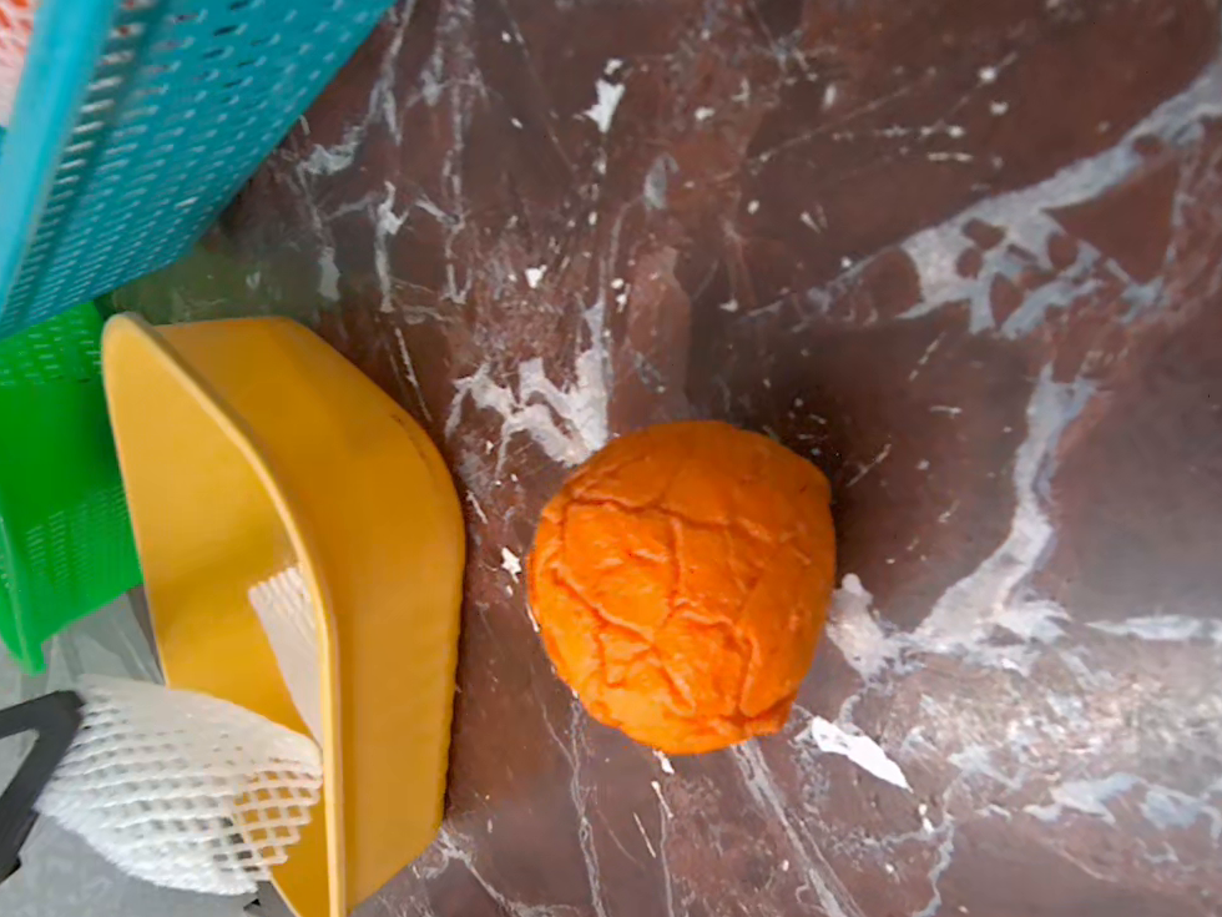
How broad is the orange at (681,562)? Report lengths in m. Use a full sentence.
The orange at (681,562) has a width of 0.060 meters.
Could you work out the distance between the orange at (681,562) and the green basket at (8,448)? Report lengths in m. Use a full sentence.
The distance of the orange at (681,562) from the green basket at (8,448) is about 0.434 meters.
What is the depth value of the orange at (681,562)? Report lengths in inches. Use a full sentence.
From the lens, the orange at (681,562) is about 6.3 inches away.
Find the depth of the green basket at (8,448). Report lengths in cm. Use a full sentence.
In camera coordinates, the green basket at (8,448) has a depth of 43.6 centimeters.
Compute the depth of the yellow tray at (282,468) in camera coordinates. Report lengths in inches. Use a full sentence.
The depth of the yellow tray at (282,468) is 9.8 inches.
